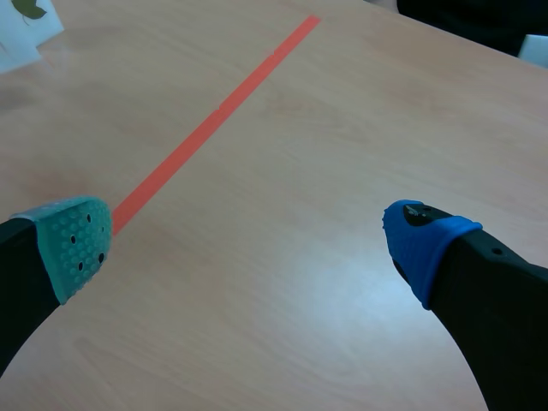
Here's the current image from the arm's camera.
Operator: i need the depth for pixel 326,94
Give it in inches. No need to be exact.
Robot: 17 in
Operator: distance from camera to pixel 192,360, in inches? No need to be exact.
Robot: 11 in
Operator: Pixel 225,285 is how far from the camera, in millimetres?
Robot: 301 mm
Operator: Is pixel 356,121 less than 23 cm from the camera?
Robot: No
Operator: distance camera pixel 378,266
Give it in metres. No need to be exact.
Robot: 0.33 m
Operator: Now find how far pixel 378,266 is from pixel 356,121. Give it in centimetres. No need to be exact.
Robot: 19 cm
